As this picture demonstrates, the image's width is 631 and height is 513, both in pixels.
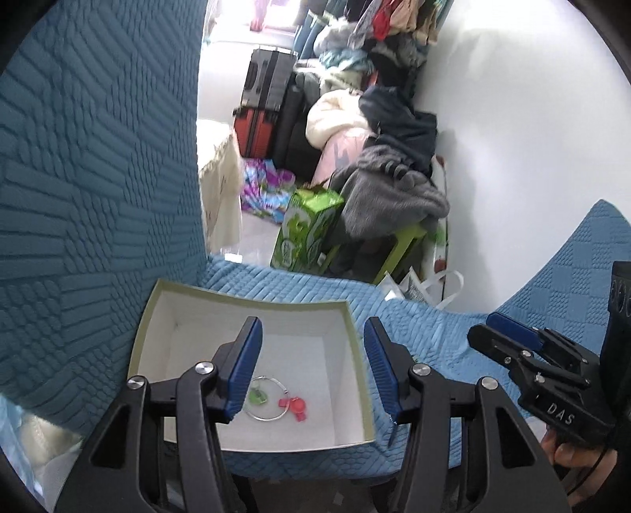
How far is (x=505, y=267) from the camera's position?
0.59m

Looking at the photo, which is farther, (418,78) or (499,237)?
(418,78)

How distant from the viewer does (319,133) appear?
3.456 feet

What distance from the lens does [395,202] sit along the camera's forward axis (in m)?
0.68

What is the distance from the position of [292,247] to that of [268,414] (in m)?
0.66

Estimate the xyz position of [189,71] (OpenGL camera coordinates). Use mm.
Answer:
(-137, 210, -182)

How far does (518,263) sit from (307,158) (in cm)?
120.9

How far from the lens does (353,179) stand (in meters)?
0.82

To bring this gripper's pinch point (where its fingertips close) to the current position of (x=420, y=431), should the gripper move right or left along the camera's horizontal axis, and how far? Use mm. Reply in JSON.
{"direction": "right", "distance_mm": 30}

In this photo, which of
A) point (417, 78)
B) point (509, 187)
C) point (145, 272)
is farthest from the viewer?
point (417, 78)

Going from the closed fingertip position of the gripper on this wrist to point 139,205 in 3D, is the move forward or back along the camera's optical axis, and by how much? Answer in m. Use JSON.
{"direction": "forward", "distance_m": 0.052}

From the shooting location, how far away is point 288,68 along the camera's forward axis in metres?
1.06

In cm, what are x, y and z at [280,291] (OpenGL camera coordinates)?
(-5.6, -5.4, -42.6)

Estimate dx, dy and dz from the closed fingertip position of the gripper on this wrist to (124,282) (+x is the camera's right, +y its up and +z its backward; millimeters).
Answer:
(-173, 15, -43)

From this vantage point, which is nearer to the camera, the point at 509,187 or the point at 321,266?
the point at 509,187

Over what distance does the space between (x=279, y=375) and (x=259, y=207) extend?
1020 mm

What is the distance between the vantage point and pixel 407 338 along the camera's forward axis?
1.369ft

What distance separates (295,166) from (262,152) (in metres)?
0.25

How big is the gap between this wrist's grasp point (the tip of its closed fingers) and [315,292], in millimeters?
315

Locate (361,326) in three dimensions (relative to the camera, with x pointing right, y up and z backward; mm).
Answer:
(87, -117, -414)

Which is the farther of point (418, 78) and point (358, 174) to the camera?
point (418, 78)

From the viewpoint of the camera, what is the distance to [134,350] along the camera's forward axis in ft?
0.59

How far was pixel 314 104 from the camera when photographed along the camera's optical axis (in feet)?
3.73

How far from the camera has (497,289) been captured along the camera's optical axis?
0.61 m

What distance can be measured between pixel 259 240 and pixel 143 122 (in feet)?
3.15

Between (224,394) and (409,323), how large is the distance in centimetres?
44.9

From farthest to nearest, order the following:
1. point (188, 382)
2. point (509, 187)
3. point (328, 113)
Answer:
1. point (328, 113)
2. point (509, 187)
3. point (188, 382)
